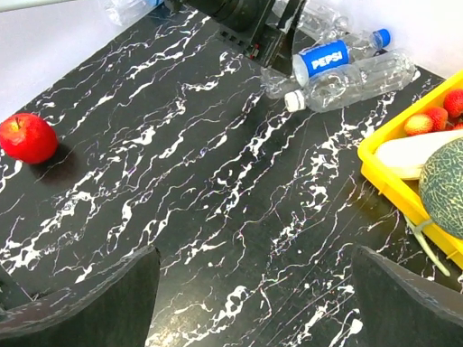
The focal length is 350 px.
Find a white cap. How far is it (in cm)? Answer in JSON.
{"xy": [294, 98], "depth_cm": 55.7}
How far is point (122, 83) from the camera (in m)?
0.65
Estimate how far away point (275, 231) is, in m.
0.51
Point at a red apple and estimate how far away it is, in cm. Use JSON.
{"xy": [27, 138], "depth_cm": 53.6}
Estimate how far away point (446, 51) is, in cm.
57.8
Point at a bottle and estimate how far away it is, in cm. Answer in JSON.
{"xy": [344, 85], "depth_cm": 55.2}
